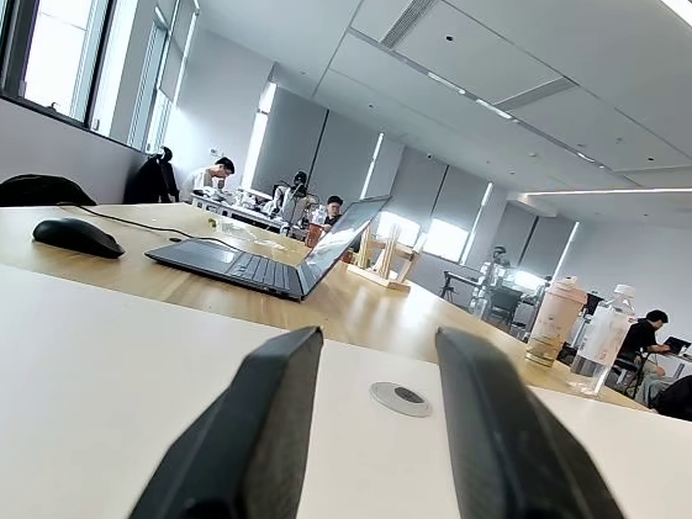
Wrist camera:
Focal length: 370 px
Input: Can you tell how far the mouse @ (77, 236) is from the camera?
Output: Approximately 50.1 cm
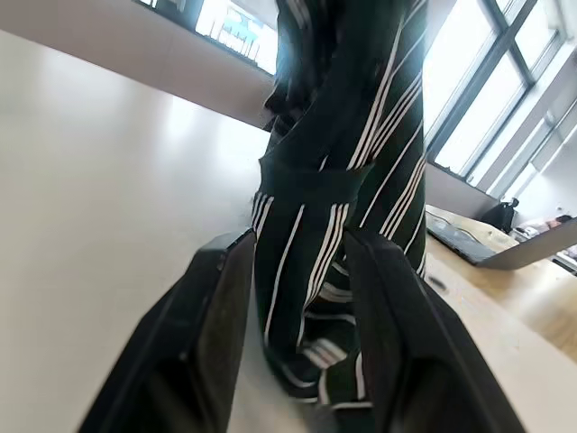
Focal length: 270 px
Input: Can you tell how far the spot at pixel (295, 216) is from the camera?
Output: Approximately 13.7 cm
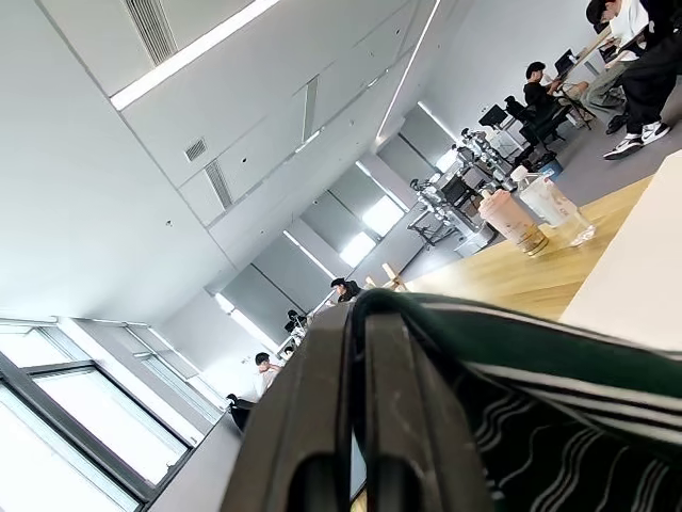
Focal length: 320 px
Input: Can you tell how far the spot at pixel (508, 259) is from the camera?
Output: Approximately 90.2 cm
